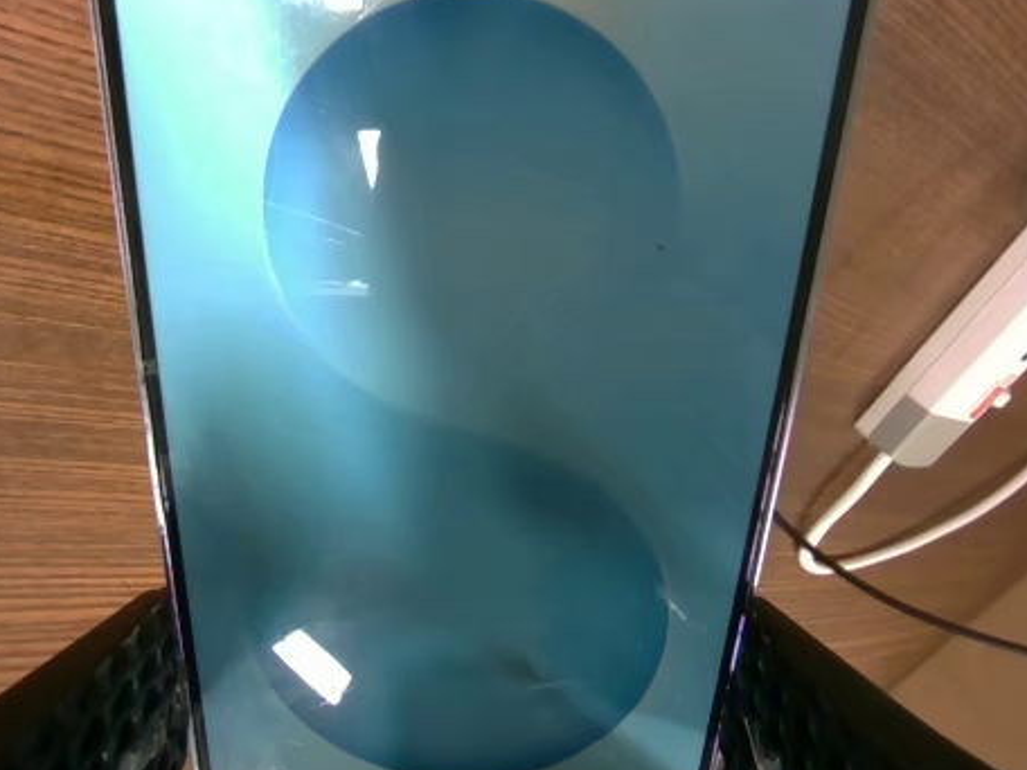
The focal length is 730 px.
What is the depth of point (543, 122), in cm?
6.8
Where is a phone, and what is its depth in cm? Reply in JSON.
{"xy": [478, 169], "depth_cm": 6.9}
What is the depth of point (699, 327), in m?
0.07
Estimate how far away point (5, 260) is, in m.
0.17
